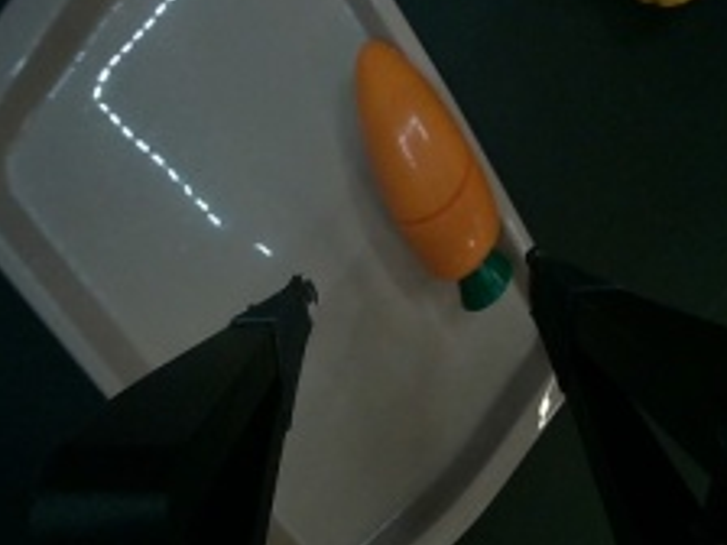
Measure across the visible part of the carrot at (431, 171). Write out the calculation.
Real span ~ 3.0 cm
Edges: (385, 197), (467, 153)
Apparent span = sqrt((467 - 385)**2 + (197 - 153)**2) = 93 px
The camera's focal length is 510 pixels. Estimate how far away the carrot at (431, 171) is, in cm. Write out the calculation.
Depth = focal length * real span / apparent span = 510 * 3.0 / 93 = 16.5 cm
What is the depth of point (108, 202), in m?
0.180
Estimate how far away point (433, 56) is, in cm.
19.1
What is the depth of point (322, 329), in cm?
19.8
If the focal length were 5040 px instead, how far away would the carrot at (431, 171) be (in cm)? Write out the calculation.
Depth = focal length * real span / apparent span = 5040 * 3.0 / 93 = 162.6 cm
